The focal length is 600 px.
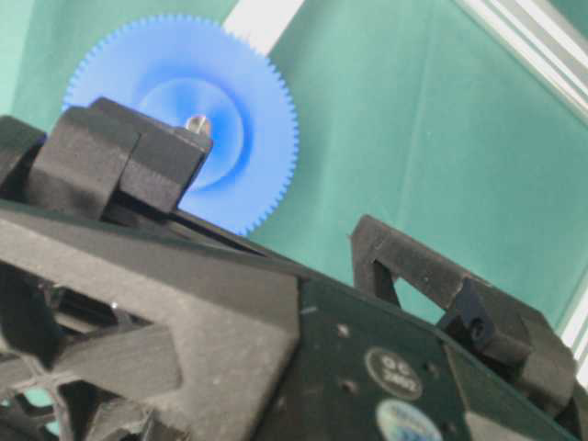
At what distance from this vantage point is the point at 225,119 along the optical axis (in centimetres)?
33.9

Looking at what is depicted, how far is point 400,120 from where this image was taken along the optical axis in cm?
36.4

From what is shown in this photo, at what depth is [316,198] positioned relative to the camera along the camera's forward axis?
1.203 ft

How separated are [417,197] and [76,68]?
0.22 meters

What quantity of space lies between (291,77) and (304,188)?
6.8 cm

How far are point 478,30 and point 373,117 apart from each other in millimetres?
88

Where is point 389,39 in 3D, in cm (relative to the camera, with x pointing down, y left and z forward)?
(-11.6, -6.0, 36.5)

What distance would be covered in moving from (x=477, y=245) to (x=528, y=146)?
74 millimetres

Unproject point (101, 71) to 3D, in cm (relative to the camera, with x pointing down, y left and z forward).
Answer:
(-8.8, 10.5, 33.2)

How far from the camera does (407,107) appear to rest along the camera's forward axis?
1.193 feet

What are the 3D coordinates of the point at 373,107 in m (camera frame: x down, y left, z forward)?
(-0.074, -0.051, 0.363)

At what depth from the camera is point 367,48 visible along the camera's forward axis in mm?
364

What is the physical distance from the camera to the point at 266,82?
339 mm

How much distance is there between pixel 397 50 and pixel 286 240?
135mm

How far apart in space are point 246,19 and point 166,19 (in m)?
0.05

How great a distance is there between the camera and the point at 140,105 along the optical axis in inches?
13.18

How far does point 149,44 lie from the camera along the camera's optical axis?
1.095 feet

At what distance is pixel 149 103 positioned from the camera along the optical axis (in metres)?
0.34
